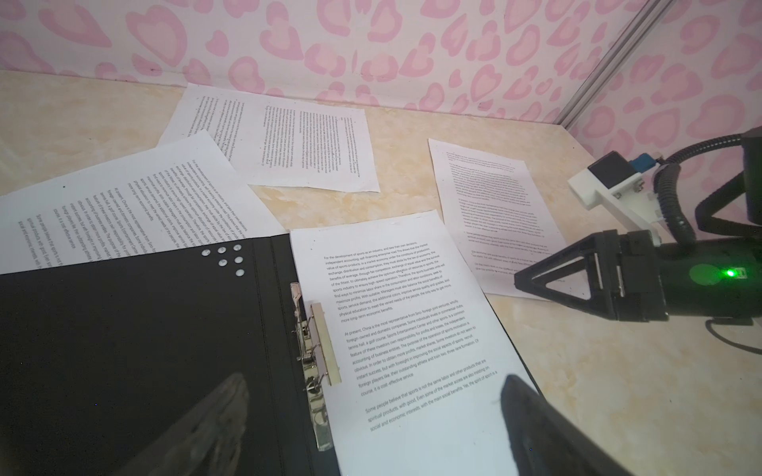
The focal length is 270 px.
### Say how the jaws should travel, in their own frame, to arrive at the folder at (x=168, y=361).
left by 16.4 cm, down by 9.5 cm and forward by 9.4 cm

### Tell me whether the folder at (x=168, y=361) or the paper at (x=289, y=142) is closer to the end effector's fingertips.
closer: the folder

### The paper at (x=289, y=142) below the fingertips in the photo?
no

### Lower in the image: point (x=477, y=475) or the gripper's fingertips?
point (x=477, y=475)

